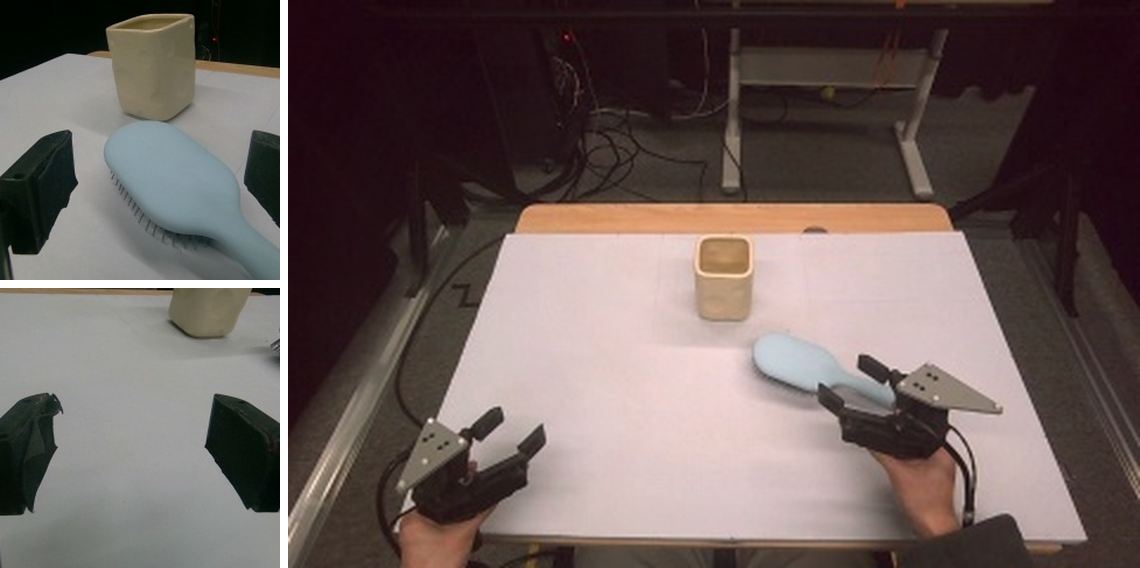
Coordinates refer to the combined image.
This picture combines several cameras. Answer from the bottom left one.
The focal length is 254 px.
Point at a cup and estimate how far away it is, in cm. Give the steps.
Location: (206, 310)
Opposite edges: (168, 313), (239, 313)
Size in the image = 239 − 168 = 71 px
True size ≈ 9.7 cm
Distance from the camera = focal length × true size / size in the image = 254 × 9.7 / 71 = 34.7 cm
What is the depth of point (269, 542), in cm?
14.7
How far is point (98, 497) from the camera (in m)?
0.15
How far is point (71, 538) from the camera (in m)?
0.13
